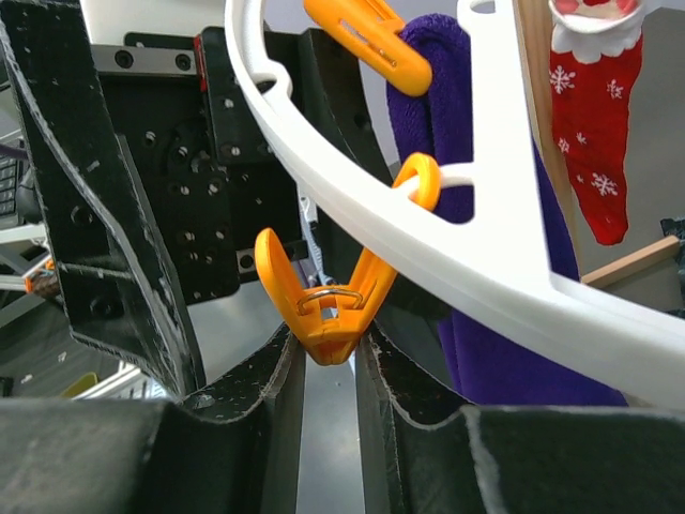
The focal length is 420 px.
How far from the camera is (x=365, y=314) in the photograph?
4.53 inches

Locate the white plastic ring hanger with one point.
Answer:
[481, 257]

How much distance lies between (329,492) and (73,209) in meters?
0.478

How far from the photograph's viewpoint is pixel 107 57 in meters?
0.144

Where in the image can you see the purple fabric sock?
(439, 96)

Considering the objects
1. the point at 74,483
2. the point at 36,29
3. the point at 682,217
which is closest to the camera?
the point at 74,483

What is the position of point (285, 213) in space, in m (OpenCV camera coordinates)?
(-0.026, -0.021, 0.190)

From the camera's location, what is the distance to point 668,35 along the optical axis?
775 millimetres

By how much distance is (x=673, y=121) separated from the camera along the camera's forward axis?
2.102 feet

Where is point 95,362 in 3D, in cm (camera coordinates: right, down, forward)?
(-132.9, 54.9, 223.8)

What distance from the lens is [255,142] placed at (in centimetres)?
16.7

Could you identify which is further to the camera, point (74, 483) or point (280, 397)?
point (280, 397)

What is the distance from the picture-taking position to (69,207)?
131 mm

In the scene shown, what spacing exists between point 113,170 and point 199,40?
71 millimetres

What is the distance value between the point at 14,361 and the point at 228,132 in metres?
3.333

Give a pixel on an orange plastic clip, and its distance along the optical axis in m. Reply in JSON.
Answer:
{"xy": [321, 314], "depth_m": 0.120}

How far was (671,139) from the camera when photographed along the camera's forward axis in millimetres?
621

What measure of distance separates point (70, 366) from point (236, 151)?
8.884ft

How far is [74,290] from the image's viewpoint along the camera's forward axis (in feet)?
0.437
